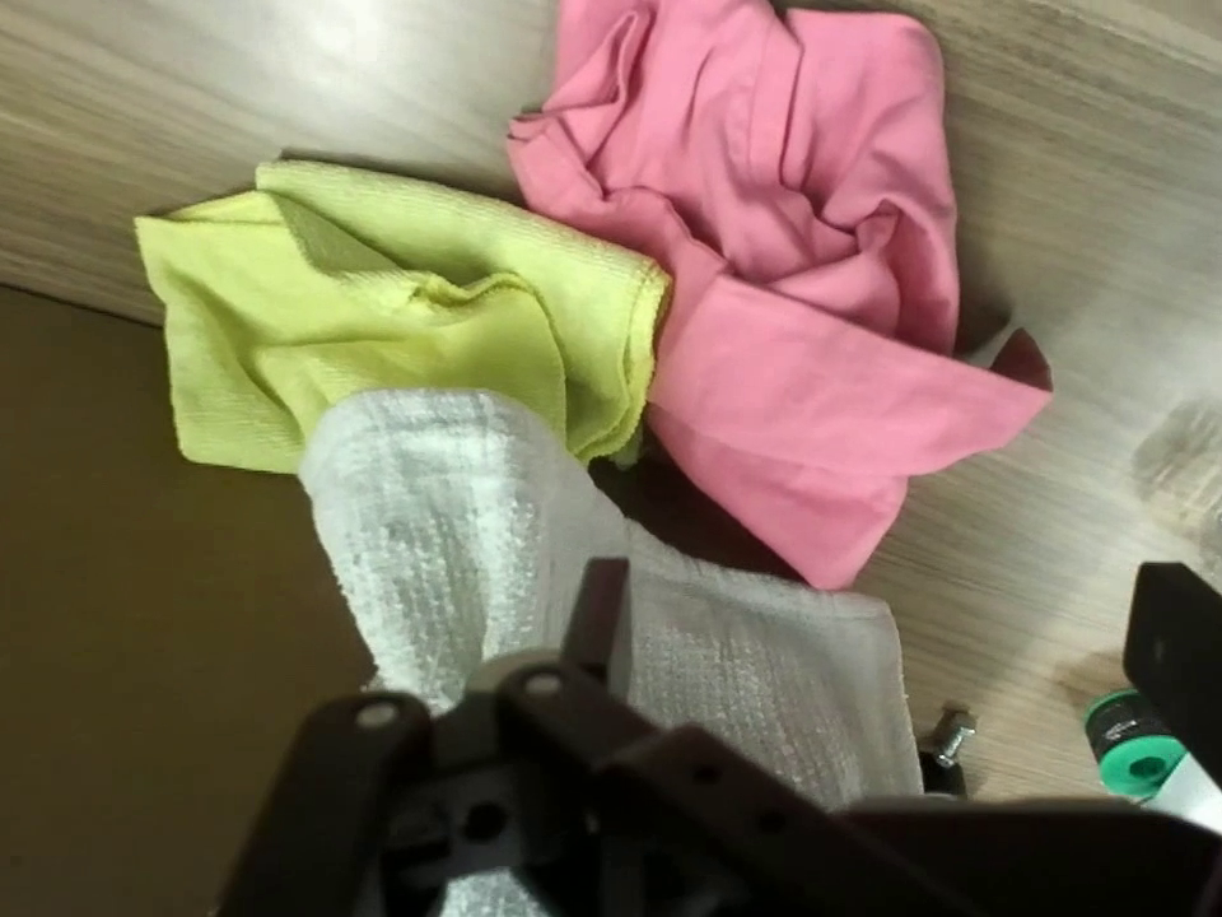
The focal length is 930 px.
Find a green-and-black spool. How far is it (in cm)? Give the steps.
Location: (1137, 745)
Endpoints: (1094, 701), (1161, 789)
Span in the image = √((1161 - 1094)² + (789 - 701)²) = 111 px
True span ≈ 5.8 cm
Distance = focal length · true span / span in the image = 930 · 5.8 / 111 = 48.6 cm
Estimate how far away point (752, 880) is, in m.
0.078
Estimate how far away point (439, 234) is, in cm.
34.5
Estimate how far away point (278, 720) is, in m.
0.270
